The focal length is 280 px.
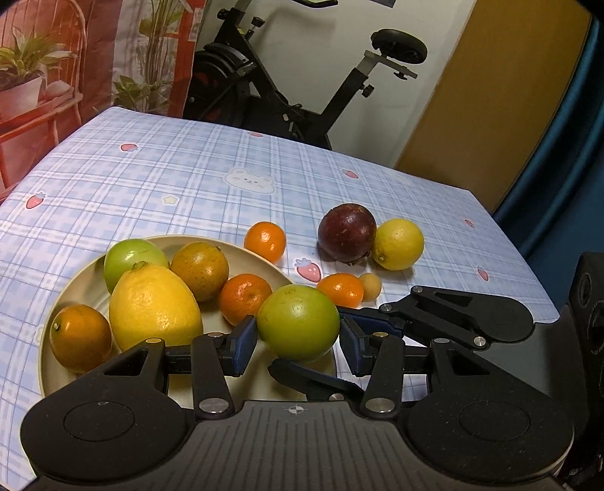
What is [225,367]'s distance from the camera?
0.099 m

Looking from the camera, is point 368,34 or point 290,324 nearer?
point 290,324

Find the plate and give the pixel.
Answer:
[72, 287]

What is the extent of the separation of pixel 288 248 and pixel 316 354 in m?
0.153

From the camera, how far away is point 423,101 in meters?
1.062

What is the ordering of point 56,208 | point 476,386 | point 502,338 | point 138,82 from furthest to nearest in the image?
1. point 138,82
2. point 56,208
3. point 502,338
4. point 476,386

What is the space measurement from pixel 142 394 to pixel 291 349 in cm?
8.7

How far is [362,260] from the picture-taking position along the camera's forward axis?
0.302 meters

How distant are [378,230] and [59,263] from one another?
1.016 ft

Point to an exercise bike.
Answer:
[269,93]

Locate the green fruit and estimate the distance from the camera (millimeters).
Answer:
(298, 327), 135 millimeters

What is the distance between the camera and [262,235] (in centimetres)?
23.7

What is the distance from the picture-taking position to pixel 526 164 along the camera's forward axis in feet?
1.783

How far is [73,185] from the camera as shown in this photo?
9.61 inches

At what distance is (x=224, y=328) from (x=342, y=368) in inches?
3.69

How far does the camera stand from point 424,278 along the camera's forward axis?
0.317 metres

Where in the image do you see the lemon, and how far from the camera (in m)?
[155,306], 0.126 m

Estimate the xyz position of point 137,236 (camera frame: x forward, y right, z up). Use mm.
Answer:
(231, -146, 18)

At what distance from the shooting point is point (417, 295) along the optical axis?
0.169 meters

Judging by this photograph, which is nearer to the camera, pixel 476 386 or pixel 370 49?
pixel 476 386

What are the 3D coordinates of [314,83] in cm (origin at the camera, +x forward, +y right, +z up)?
(114.8, 8.0, 80.2)
